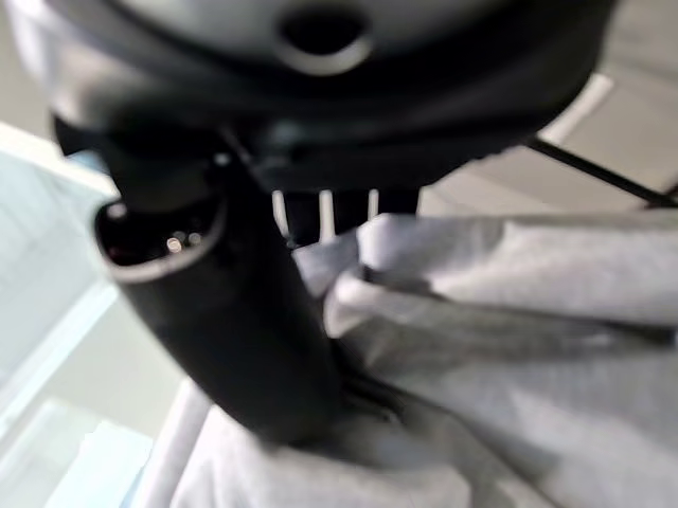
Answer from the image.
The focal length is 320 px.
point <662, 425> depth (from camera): 7.0 cm.
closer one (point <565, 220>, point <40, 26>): Point <40, 26>.
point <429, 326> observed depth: 8.9 cm.
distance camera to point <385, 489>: 7.4 cm.
